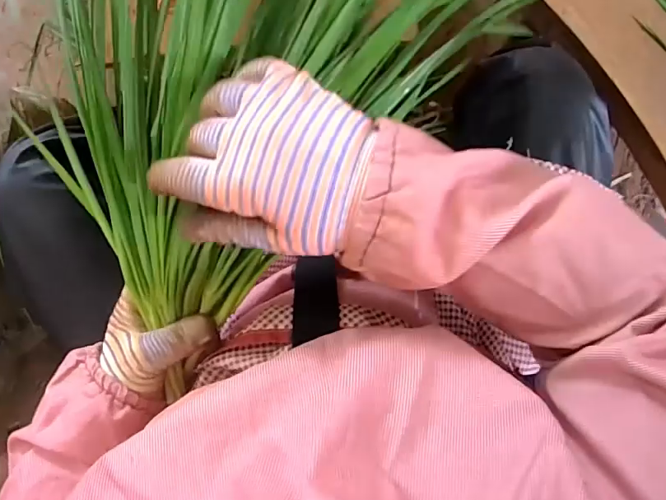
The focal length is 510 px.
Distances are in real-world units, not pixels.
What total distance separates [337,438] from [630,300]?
6.93 inches

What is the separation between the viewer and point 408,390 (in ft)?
0.774

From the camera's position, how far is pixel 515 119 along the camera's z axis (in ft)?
1.302

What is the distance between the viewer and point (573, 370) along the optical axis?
9.79 inches

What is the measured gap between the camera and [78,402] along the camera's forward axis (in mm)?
317

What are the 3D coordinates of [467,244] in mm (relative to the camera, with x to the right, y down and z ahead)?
(65, -3, 237)

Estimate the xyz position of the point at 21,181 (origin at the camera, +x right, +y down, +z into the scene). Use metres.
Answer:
(-0.282, -0.067, 0.398)

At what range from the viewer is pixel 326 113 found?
251mm

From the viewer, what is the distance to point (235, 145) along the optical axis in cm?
24.0

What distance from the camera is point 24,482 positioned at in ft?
0.981

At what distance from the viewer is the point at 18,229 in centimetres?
40.9

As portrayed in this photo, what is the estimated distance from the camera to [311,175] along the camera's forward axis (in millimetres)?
239

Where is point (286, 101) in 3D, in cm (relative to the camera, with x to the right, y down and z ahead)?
(-2.0, -7.4, 24.5)
